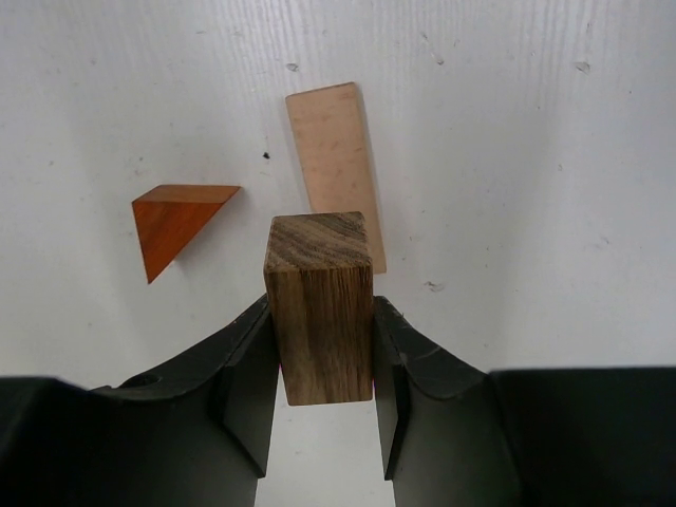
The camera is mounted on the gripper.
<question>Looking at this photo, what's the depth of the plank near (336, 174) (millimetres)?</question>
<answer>185</answer>
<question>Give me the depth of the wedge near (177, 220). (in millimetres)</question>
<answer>182</answer>
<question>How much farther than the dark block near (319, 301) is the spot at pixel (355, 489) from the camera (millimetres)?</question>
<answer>181</answer>
